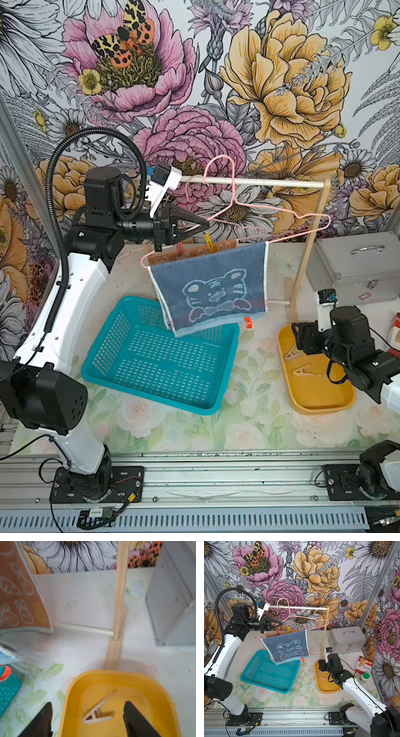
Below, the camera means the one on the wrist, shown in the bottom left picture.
What is the fingertip distance to the red tag at (4, 674)?
A. 166 millimeters B. 345 millimeters
A
Does the end effector need a leftward or rightward shift to align with the wooden clothespin at (99, 705)?
A. right B. left
A
fingertips to the wooden clothespin at (99, 705), forward component along the tool axis only?
A. 79 millimeters B. 148 millimeters
A
